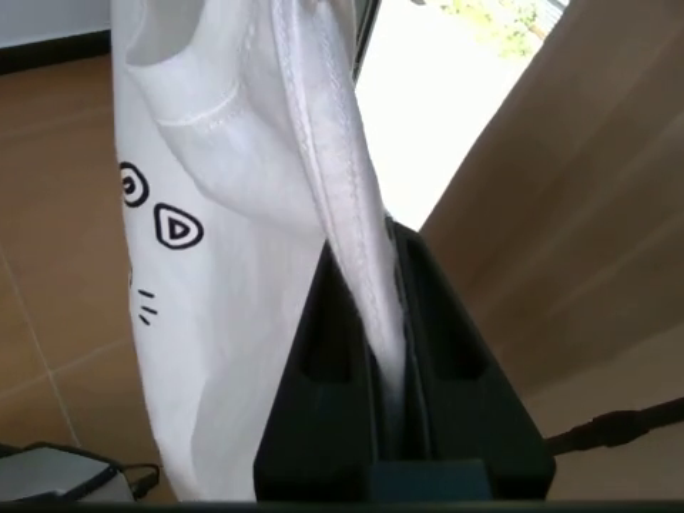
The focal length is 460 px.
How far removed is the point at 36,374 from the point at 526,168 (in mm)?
1188

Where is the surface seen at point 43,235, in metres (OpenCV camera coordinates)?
(-0.845, -0.059, 1.279)

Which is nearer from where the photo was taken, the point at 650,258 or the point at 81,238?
the point at 650,258

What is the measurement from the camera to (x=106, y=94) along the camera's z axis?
5.150 ft

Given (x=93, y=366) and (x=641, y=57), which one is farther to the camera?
(x=93, y=366)

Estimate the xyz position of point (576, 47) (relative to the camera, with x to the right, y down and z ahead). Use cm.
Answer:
(30.5, -27.1, 58.8)

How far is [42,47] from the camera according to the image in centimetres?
147.5

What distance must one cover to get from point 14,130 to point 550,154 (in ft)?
5.132

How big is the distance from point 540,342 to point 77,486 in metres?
0.873

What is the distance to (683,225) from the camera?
55.4cm

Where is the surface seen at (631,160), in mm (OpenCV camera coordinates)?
(374, -124, 583)

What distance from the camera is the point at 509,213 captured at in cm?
81.8

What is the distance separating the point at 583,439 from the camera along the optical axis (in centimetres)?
50.3

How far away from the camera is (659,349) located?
0.619 m

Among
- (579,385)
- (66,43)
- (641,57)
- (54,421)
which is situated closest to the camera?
(641,57)

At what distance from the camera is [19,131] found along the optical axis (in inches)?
56.36

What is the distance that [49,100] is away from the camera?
4.981 feet

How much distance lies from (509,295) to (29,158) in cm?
143.6

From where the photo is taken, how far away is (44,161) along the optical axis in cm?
139.8

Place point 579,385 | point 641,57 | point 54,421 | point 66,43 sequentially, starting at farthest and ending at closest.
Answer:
point 66,43 → point 54,421 → point 579,385 → point 641,57

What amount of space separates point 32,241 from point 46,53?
2.243 feet

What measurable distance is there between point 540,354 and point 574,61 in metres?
0.506

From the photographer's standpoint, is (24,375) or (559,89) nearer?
(559,89)
